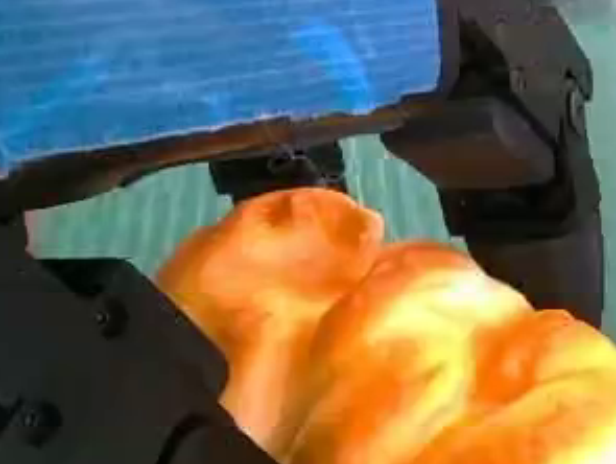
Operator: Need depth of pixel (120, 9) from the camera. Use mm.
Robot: 62
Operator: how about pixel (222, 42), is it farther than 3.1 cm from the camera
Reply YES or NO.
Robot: YES.
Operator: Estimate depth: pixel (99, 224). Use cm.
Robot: 32.3
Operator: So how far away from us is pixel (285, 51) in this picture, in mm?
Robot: 71
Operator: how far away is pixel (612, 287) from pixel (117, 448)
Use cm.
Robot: 20.9
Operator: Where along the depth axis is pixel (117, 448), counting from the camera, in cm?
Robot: 8.2
